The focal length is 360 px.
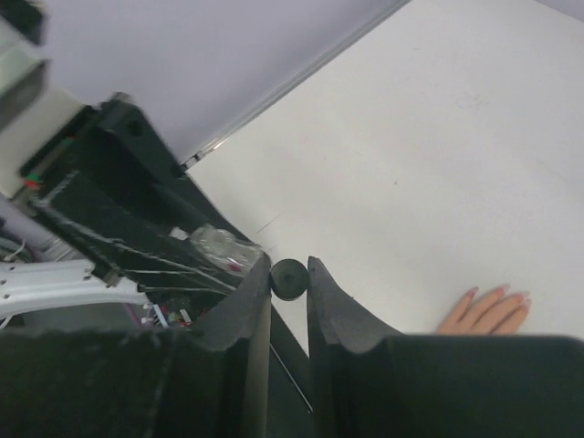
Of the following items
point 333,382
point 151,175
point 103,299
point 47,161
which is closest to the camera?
point 333,382

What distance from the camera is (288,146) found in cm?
65.2

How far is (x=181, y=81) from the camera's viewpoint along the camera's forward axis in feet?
2.063

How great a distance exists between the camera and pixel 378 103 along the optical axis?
2.093 ft

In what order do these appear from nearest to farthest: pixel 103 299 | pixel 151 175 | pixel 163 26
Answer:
pixel 151 175 → pixel 103 299 → pixel 163 26

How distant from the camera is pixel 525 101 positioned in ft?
1.852

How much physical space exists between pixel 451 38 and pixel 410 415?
770 millimetres

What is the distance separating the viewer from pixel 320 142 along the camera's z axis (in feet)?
2.089

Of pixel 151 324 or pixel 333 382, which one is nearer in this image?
pixel 333 382

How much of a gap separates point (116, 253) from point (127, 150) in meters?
0.056

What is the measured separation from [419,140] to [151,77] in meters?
0.460

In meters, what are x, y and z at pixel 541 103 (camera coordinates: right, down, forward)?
(0.392, -0.190, 0.556)

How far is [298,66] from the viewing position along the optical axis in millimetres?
742

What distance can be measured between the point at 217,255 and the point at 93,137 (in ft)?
0.288

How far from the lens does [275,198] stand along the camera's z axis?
0.616m

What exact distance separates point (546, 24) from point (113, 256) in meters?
0.768

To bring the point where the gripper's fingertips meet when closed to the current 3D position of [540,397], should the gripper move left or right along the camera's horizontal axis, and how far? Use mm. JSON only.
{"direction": "right", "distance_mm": 22}

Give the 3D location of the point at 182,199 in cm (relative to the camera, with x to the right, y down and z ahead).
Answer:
(-6.3, -1.4, 20.2)

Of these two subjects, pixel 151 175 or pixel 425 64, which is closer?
pixel 151 175

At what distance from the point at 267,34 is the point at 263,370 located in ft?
2.246

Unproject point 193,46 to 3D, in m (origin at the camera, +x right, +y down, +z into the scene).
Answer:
(-0.167, -0.299, 0.597)

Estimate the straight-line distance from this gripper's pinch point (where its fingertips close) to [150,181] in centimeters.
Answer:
10.8

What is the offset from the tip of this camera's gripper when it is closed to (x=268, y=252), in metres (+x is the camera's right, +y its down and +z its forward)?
(-0.038, 0.029, 0.431)

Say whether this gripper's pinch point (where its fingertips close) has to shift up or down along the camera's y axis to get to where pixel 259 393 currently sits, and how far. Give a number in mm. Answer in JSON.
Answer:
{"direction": "down", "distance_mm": 22}

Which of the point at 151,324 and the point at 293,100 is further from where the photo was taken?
the point at 293,100

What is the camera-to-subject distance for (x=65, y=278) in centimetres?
42.6

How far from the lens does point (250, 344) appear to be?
0.221ft
